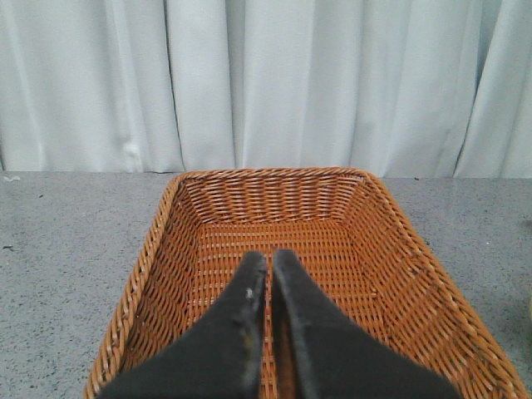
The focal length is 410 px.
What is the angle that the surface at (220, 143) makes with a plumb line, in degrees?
8
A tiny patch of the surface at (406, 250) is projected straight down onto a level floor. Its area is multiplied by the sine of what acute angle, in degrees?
24
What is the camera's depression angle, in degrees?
28
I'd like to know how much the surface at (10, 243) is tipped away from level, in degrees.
0
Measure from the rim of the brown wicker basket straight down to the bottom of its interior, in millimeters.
55
